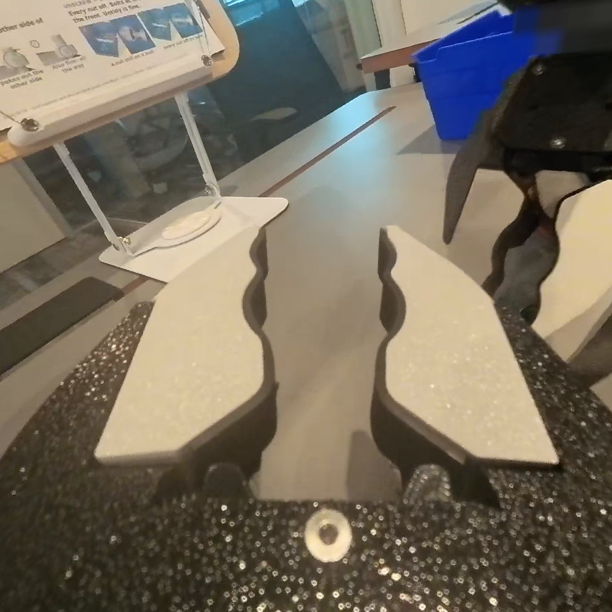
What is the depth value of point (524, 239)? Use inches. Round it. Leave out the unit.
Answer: 7
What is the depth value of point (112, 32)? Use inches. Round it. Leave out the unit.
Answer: 15
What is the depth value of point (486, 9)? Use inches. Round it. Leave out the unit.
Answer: 33
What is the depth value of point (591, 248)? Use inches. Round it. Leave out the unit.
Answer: 6
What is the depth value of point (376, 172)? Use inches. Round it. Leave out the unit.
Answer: 18
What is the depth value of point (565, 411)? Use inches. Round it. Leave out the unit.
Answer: 3
